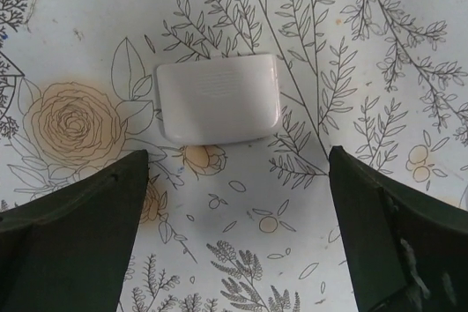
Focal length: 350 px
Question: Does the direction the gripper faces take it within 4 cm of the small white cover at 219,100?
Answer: Yes.

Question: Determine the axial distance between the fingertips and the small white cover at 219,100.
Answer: 1.6 cm.

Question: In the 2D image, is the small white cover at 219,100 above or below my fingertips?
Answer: Above.

